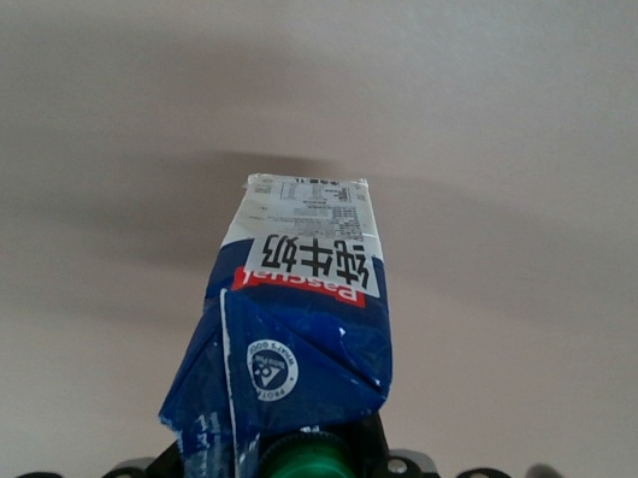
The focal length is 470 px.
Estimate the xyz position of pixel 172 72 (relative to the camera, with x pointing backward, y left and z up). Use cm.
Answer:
(-35.1, 10.9, 12.4)

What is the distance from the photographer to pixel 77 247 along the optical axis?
1.325 feet

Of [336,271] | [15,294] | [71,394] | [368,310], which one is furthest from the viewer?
[71,394]

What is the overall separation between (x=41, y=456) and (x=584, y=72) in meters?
0.637

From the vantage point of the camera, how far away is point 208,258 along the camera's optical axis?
40.6cm

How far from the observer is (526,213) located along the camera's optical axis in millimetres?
385

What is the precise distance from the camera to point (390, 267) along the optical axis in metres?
0.405

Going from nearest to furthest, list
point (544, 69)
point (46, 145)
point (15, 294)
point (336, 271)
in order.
point (336, 271) < point (544, 69) < point (46, 145) < point (15, 294)

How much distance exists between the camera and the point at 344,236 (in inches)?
7.99

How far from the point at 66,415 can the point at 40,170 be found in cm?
26.2

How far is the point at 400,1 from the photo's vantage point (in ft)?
1.085

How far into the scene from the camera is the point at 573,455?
18.97 inches

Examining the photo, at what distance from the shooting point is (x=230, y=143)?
36.9 centimetres

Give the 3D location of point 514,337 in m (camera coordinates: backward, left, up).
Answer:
(-0.429, -0.182, -0.092)

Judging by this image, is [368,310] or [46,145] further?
[46,145]

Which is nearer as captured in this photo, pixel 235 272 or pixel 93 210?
pixel 235 272

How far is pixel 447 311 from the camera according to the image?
16.54 inches

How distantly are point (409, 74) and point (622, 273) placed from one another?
0.841 ft

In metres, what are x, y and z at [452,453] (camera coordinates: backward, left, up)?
(-0.484, -0.141, -0.228)

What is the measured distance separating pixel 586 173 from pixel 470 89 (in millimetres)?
119

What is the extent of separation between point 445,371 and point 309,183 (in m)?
0.263

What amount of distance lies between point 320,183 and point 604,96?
0.774 feet

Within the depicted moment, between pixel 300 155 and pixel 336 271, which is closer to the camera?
pixel 336 271
